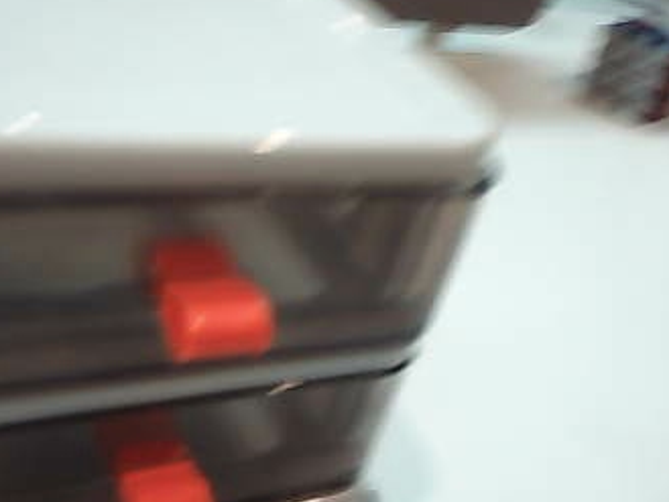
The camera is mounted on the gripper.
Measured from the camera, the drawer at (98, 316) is 16.5 centimeters away.
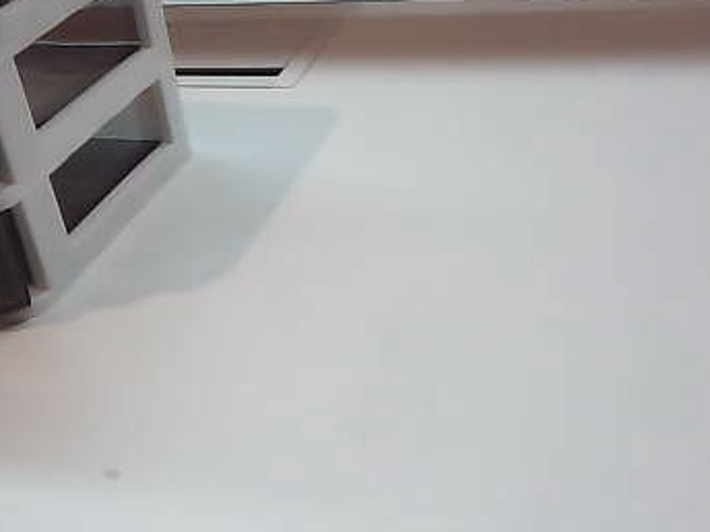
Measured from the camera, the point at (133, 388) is 33.5 centimeters away.
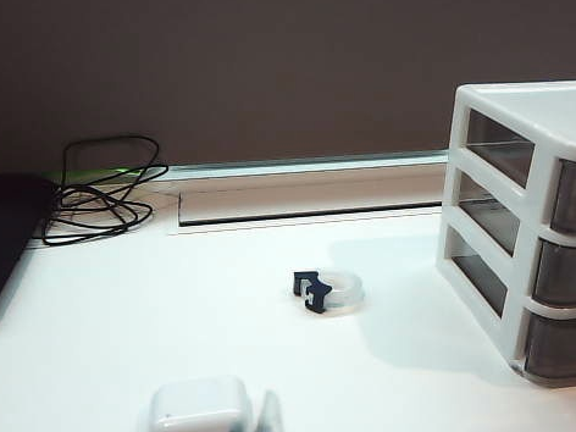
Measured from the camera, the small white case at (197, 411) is 30.2 centimeters away.
